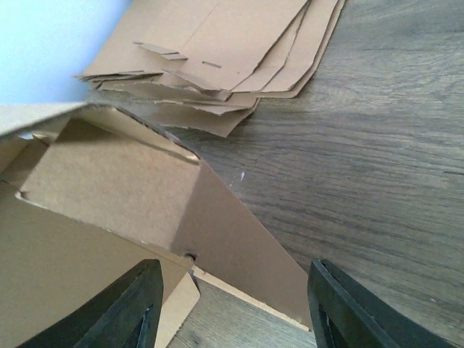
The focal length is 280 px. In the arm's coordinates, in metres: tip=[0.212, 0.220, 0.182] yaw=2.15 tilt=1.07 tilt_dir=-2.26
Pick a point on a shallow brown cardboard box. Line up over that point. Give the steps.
Shallow brown cardboard box: pixel (114, 174)
Where the gripper would land: (235, 276)
Error right in the image ≈ -0.010 m
Error up in the image ≈ 0.017 m
Image right, in the arm's axes = (cos(yaw), sin(yaw)) = (cos(2.15), sin(2.15)) = (-0.547, 0.837)
Image up, in the arm's axes = (-sin(yaw), cos(yaw)) = (-0.837, -0.547)
Move = error right × image right + error up × image up = -0.010 × (-0.547, 0.837) + 0.017 × (-0.837, -0.547) = (-0.009, -0.018) m
Target = tip + move = (0.212, 0.220) + (-0.009, -0.018) = (0.203, 0.202) m
Distance to move = √((-0.009)² + (-0.018)²) = 0.02012 m
Lined up already (within 0.02 m)? 0.02012 ≥ 0.02, so no
